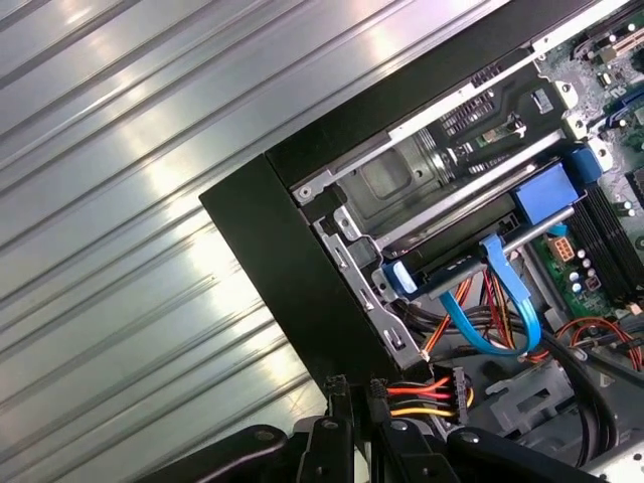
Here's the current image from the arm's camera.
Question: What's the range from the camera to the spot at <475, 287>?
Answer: 329 millimeters.

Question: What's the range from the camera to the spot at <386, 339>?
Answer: 187 millimeters.

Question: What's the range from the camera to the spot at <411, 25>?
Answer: 341 millimeters.

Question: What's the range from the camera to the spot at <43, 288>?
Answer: 352 millimeters.

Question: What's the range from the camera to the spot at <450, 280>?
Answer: 205 millimeters.

